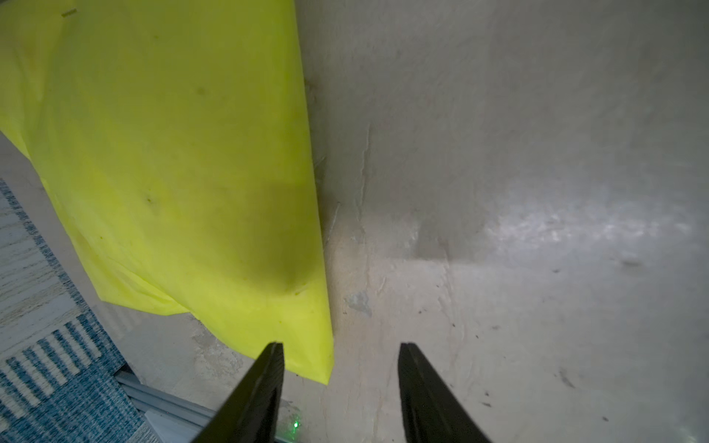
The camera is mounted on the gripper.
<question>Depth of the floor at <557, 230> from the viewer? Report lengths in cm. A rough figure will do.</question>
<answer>10</answer>
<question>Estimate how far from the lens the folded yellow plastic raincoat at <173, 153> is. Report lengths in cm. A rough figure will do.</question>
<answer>10</answer>
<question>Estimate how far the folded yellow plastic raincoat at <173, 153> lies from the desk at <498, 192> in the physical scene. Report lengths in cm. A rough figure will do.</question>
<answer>13</answer>
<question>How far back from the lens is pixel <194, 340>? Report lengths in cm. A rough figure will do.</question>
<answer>25</answer>
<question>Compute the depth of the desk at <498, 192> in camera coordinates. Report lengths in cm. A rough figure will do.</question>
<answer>10</answer>
